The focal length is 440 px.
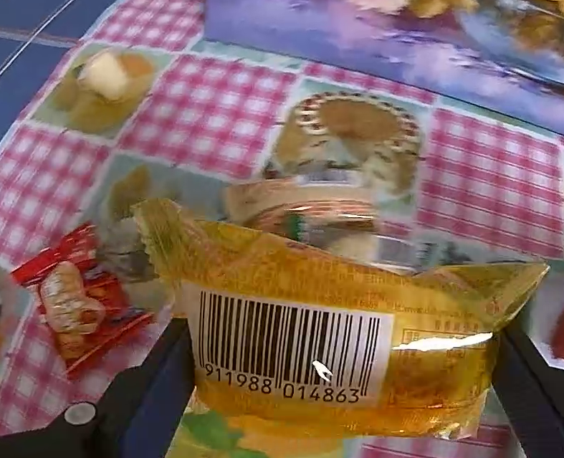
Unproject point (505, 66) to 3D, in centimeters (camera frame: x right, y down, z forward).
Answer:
(18.5, -13.7, 31.7)

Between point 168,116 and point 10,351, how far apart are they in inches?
9.00

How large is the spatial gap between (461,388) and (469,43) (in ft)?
1.02

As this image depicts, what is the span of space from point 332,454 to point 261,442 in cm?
4.2

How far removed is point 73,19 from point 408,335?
52.7 centimetres

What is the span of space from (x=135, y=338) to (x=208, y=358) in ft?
0.63

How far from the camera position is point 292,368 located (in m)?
0.10

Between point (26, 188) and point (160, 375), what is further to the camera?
point (26, 188)

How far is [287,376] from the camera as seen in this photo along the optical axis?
3.89 inches

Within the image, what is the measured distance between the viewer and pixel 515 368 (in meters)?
0.09

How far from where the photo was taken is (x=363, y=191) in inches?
10.87

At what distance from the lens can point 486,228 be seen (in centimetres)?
29.9

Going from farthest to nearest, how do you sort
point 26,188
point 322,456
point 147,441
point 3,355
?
1. point 26,188
2. point 3,355
3. point 322,456
4. point 147,441

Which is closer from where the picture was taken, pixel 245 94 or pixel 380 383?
pixel 380 383

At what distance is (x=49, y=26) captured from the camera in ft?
1.46

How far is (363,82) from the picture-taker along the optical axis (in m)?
0.37

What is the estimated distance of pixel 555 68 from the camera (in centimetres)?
29.8

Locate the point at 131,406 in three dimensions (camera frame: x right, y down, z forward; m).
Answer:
(-0.030, 0.035, 0.078)

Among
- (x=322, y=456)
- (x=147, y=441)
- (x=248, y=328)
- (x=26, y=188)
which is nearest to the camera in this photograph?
(x=147, y=441)

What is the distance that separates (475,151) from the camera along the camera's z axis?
0.33 m

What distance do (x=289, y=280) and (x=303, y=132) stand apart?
257 mm

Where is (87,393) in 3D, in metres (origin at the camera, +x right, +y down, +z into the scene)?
(-0.131, 0.108, 0.256)

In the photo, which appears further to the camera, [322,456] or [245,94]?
[245,94]
